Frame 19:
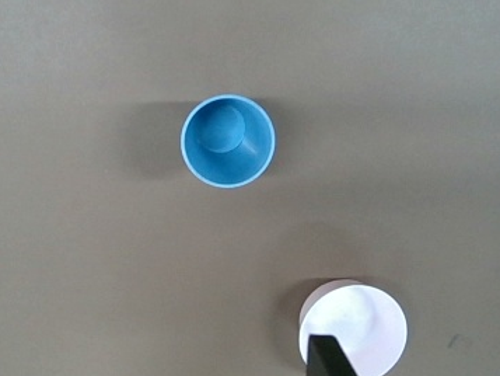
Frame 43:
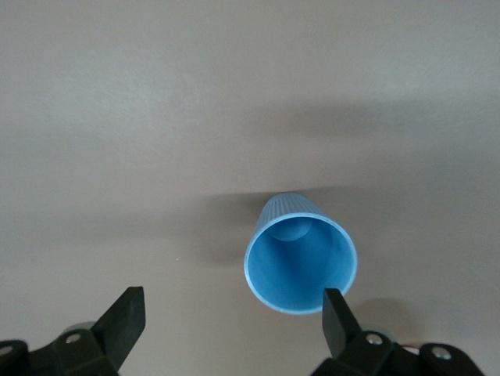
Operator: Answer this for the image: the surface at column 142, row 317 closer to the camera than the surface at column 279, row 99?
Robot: Yes.
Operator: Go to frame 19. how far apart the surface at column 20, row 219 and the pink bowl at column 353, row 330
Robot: About 397 millimeters.
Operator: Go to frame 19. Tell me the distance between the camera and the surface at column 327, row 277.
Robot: About 639 millimeters.
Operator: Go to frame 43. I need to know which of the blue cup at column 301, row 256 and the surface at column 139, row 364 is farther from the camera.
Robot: The surface at column 139, row 364.
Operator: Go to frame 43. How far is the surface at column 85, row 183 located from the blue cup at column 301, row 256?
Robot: About 233 millimeters.
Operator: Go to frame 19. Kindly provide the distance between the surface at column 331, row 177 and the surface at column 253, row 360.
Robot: About 232 millimeters.
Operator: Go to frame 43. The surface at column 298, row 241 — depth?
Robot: About 318 millimeters.
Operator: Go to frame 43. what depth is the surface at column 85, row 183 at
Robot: About 313 millimeters.
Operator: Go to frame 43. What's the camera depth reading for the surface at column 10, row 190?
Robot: About 314 millimeters.
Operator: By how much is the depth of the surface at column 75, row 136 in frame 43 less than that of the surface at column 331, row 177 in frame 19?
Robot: 313 millimeters.
